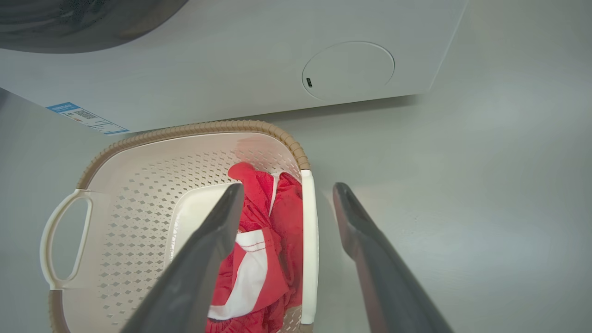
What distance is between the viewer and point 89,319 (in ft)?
0.680

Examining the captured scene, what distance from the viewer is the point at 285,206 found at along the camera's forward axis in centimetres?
23.8

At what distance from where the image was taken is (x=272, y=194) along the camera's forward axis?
0.249 m
